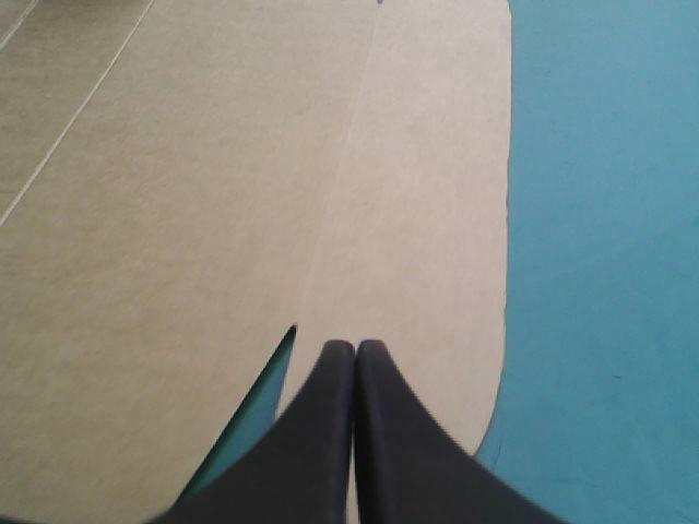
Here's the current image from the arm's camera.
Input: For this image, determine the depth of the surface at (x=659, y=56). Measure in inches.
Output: 14.7 inches.
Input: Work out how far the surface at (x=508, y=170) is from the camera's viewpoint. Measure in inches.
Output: 12.5 inches.
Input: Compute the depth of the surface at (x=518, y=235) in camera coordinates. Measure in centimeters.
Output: 29.1 centimeters.
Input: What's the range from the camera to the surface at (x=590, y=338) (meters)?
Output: 0.256 meters.
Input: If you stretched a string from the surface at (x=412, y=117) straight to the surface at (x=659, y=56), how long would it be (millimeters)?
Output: 184 millimeters.
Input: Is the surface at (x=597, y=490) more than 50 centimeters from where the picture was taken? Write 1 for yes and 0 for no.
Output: 0
